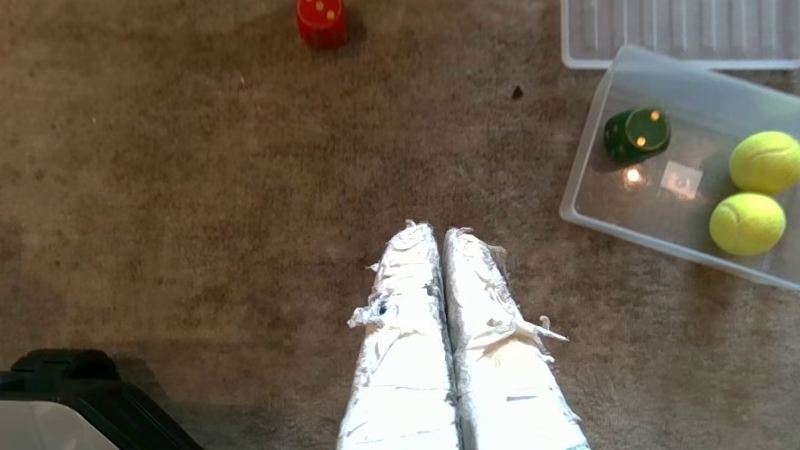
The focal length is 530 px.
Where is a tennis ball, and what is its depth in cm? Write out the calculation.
Pixel: (746, 226)
Edges: (747, 193), (747, 256)
Apparent span = 256 − 193 = 63 px
Actual span ≈ 6.4 cm
Distance = focal length × actual span ÷ apparent span = 530 × 6.4 ÷ 63 = 53.8 cm
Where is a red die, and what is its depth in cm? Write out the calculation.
Pixel: (320, 5)
Edges: (296, 18), (345, 14)
Apparent span = √((345 − 296)² + (18 − 14)²) = 49 px
Actual span ≈ 5.1 cm
Distance = focal length × actual span ÷ apparent span = 530 × 5.1 ÷ 49 = 55.2 cm
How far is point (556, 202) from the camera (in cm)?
58.1
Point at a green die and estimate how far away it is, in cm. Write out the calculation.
Pixel: (637, 134)
Edges: (629, 111), (645, 159)
Apparent span = √((645 − 629)² + (159 − 111)²) = 51 px
Actual span ≈ 5.1 cm
Distance = focal length × actual span ÷ apparent span = 530 × 5.1 ÷ 51 = 53.0 cm
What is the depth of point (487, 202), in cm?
58.1
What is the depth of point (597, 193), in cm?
57.8
